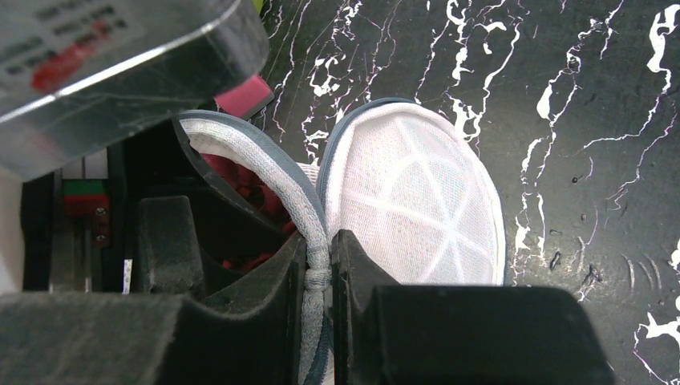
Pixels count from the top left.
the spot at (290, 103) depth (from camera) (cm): 32.6
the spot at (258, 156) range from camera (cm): 14.0
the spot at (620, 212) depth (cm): 22.1
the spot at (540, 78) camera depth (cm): 25.7
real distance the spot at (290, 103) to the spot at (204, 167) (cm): 20.3
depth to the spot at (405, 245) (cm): 16.3
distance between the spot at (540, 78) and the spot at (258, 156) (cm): 22.7
